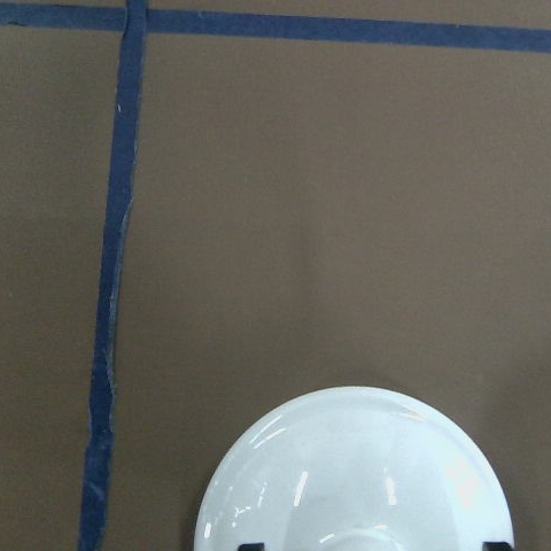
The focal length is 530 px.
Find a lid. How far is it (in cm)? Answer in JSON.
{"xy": [351, 470], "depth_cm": 19.2}
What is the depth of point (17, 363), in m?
0.20
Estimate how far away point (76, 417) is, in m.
0.20
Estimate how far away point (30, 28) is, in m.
0.21
